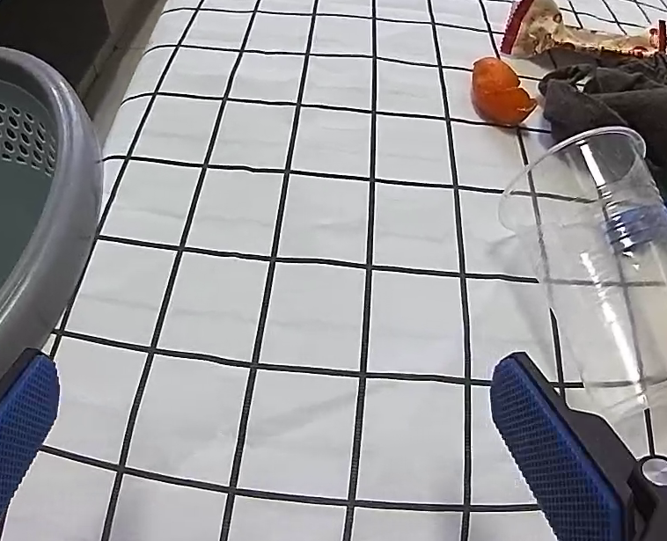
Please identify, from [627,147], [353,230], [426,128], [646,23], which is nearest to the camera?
[627,147]

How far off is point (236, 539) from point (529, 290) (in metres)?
0.147

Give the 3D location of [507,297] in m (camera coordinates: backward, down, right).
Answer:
(-0.213, 0.012, 0.071)

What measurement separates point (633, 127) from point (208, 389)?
8.72 inches

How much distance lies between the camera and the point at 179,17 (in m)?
0.311

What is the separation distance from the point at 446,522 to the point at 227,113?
0.698ft

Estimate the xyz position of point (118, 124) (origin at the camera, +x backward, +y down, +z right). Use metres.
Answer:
(-0.257, -0.075, -0.111)

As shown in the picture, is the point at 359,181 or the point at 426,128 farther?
the point at 426,128

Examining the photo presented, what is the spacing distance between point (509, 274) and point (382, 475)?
0.326ft

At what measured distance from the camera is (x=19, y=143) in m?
0.304

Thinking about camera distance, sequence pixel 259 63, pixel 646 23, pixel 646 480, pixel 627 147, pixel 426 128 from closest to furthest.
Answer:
1. pixel 646 480
2. pixel 627 147
3. pixel 426 128
4. pixel 259 63
5. pixel 646 23

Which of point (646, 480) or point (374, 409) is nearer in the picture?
point (646, 480)

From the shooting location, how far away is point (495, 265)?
0.221m

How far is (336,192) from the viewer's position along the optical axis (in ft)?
0.782

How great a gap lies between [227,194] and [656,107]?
208 millimetres

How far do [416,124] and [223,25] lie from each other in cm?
14.2

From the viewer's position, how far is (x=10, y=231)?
1.219 ft

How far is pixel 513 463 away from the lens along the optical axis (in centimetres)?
17.6

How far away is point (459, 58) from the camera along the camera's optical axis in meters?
0.300

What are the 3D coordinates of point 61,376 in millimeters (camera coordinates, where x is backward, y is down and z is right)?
(-182, 42, -100)

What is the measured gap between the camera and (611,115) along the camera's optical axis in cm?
22.5

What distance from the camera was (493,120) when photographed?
26.8cm

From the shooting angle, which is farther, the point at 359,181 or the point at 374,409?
the point at 359,181
